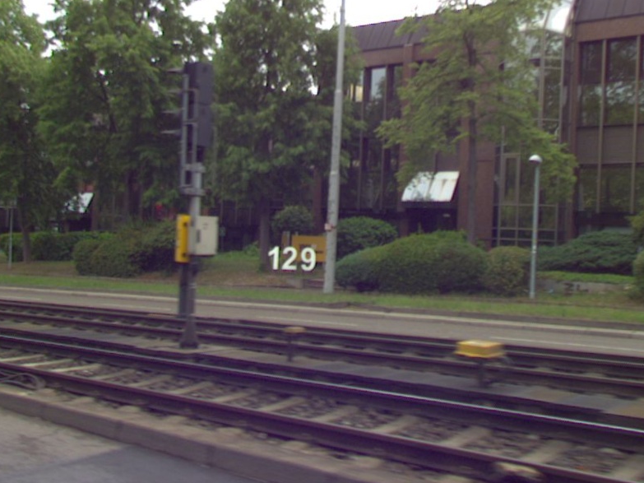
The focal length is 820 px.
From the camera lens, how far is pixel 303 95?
1233 inches

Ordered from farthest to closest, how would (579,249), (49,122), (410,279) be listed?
(49,122), (579,249), (410,279)

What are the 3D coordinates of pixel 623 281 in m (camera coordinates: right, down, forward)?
(8.86, 1.14, 24.51)

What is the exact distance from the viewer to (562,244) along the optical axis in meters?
32.0

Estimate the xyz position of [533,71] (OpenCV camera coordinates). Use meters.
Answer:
(7.01, -5.49, 27.45)

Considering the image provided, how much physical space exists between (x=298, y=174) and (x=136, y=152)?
8959 mm

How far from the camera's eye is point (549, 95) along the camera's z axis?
34.2m

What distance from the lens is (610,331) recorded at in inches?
686

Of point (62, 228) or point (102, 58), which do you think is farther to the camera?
point (62, 228)

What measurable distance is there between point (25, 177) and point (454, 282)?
1040 inches

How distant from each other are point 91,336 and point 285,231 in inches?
1050

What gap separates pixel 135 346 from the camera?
10.9m

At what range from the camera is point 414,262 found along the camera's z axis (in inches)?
1019

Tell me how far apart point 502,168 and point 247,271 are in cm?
1111

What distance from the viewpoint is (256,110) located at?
32843mm

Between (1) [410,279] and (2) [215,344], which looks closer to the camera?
(2) [215,344]

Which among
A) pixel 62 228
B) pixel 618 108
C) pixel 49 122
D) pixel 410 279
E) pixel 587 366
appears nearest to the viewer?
pixel 587 366

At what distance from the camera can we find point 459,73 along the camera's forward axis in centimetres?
2848

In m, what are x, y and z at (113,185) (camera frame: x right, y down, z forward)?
(-10.61, -2.76, 41.45)

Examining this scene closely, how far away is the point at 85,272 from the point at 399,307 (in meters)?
20.7

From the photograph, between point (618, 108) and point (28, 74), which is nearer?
point (618, 108)

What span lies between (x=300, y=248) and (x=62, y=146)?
11.8m

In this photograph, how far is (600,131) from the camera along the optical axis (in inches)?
1235
